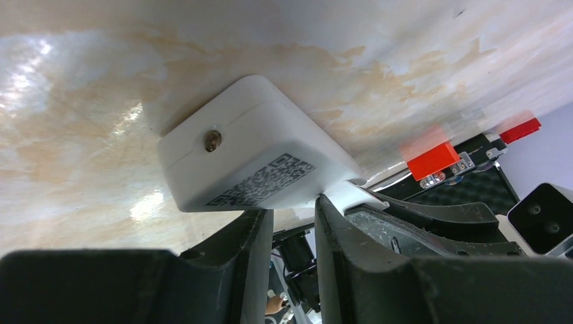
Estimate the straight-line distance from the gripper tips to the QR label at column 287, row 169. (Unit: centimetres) About 7.0 cm
